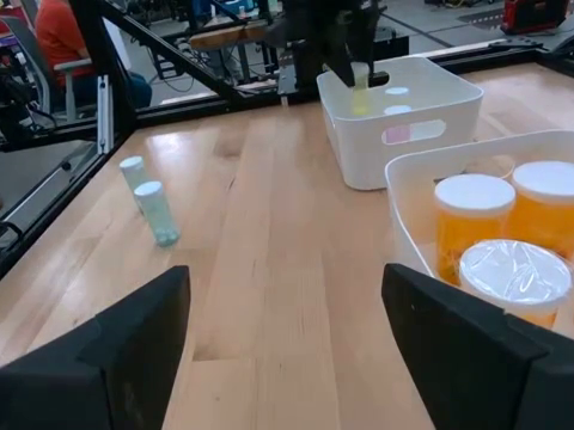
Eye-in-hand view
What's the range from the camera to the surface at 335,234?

approximately 14.1 in

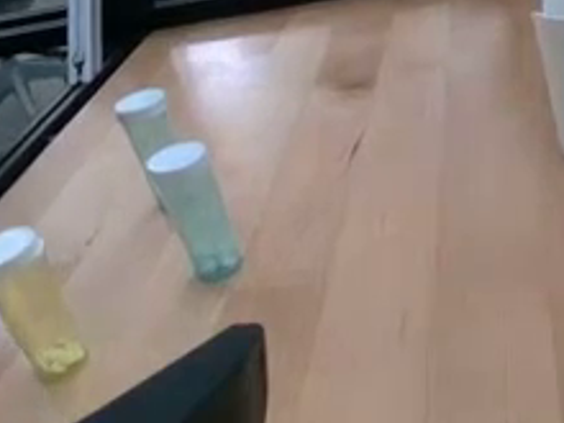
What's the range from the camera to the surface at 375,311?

approximately 13.6 in

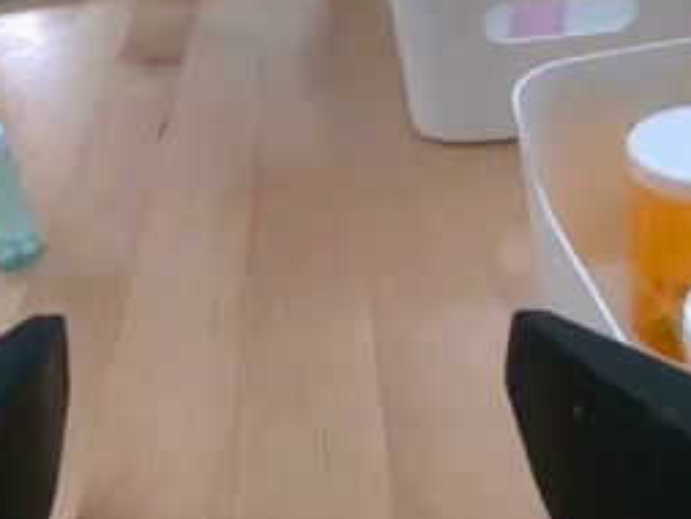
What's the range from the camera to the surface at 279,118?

approximately 18.1 in

